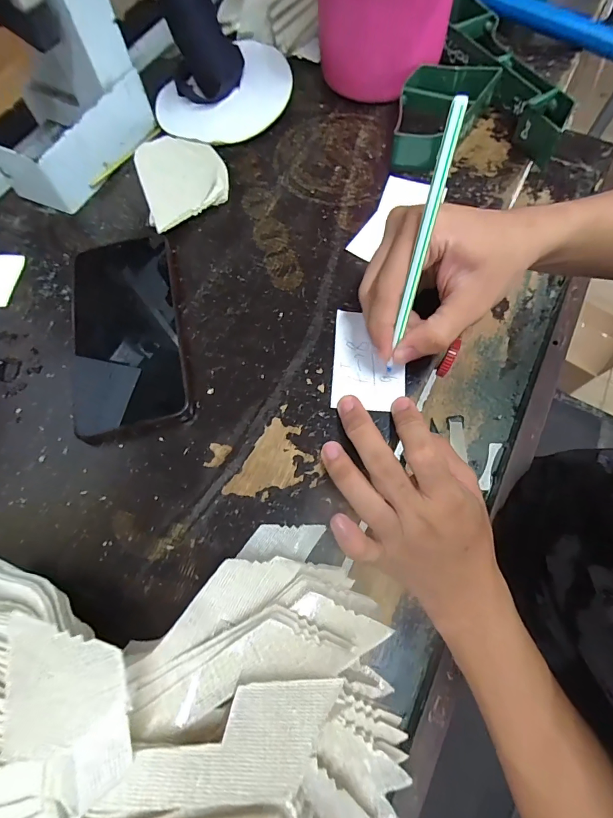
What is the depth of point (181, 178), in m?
0.340
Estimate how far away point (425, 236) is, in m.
0.218
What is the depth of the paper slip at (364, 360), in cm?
27.3
